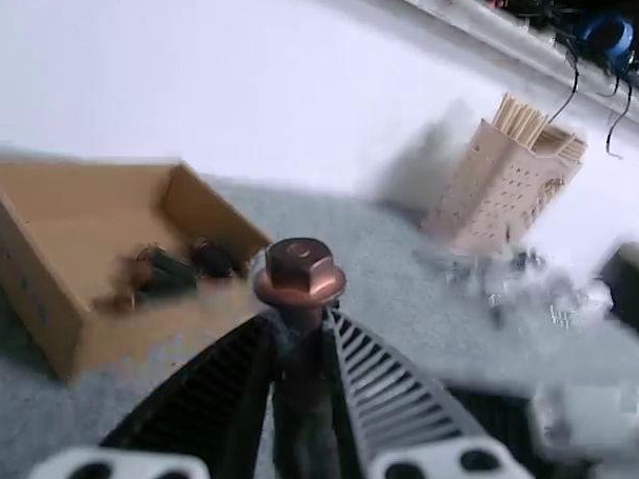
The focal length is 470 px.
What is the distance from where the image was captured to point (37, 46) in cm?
37.2

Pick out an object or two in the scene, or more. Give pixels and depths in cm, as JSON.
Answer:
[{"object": "copper bolt", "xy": [298, 272], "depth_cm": 11.6}, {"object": "beige perforated holder", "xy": [506, 176], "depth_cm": 54.7}]

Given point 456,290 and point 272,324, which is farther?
point 456,290

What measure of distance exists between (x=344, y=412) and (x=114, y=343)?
0.578 ft

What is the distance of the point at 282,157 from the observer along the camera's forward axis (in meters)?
0.537

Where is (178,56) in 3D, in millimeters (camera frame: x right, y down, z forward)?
(-125, -162, 424)

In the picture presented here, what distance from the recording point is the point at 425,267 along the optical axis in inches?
19.15

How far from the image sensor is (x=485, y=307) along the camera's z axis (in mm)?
463

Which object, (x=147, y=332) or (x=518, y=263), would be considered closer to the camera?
(x=147, y=332)

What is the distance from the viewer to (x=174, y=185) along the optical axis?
1.319 ft

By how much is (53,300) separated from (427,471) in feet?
0.708

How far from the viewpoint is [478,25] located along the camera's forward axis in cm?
54.0

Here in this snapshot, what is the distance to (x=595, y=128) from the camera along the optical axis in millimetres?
736

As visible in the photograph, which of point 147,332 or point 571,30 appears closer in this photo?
point 147,332

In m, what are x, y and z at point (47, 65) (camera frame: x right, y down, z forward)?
(-0.218, -0.140, 0.384)

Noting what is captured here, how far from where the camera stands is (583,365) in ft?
1.446

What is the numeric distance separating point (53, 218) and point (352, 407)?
0.997ft

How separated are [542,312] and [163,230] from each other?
15.17 inches
